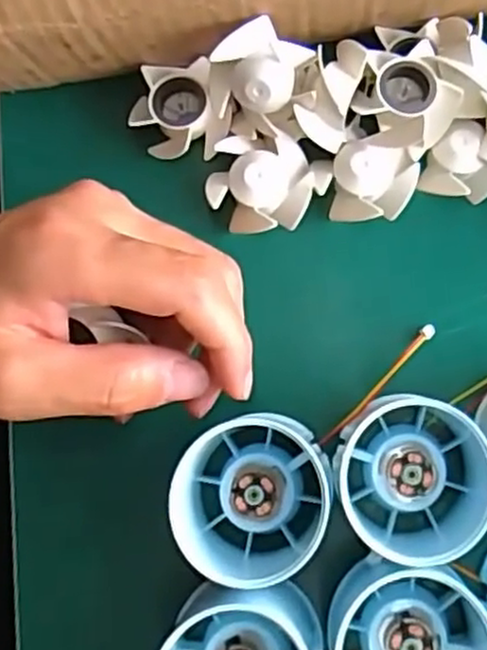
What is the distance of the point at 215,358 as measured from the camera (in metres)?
0.244

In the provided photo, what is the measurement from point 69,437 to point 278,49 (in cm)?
17.4

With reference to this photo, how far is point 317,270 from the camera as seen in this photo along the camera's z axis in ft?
1.015

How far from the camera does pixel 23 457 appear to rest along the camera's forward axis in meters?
0.310

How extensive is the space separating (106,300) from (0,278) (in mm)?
32

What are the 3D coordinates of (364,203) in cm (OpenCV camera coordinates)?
(5.0, -5.0, 28.8)

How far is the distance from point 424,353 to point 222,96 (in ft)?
0.430

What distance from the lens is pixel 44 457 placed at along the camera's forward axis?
31.0 cm

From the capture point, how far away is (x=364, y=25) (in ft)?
0.936

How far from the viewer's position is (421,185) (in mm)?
298

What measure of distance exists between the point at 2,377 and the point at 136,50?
141 mm

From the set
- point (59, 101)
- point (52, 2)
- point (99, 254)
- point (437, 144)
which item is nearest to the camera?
point (99, 254)

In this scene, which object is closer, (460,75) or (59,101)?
(460,75)

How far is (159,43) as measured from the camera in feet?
0.931

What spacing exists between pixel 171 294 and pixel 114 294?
0.057 ft

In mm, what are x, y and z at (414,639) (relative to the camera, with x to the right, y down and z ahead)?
(58, 101, 250)

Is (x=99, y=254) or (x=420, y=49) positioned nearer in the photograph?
(x=99, y=254)

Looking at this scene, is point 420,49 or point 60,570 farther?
point 60,570

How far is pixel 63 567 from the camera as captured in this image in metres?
0.311

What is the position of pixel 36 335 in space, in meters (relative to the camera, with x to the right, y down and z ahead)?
(-0.066, 0.001, 0.246)

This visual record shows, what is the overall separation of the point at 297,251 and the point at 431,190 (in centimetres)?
6.3

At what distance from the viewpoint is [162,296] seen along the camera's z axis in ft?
0.753

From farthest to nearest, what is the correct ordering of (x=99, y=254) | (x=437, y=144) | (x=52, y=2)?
(x=437, y=144), (x=52, y=2), (x=99, y=254)
